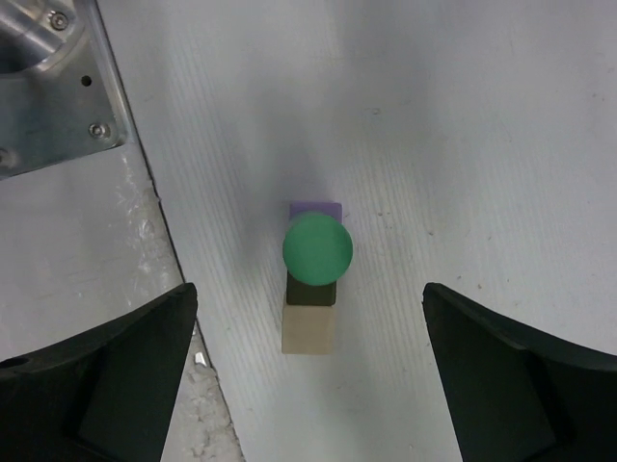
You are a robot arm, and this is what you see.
Question: What's the depth of the surface at (278,77) in this frame in inches? Just the number.
Answer: 9.2

Question: If I'm looking through this camera, how far away is the white tabletop at (434,115) in inches? Just the number.
Answer: 9.5

Question: At what distance from the camera does the surface at (368,232) appear in inches? Just the number.
Answer: 9.7

Question: For this image, is the tan wooden block at (308,329) less than 20 inches away from the camera? Yes or no?
Answer: yes

Question: How much is the distance from the tan wooden block at (308,329) to the white tabletop at (434,115) in inches? Just the number.
Answer: 6.1

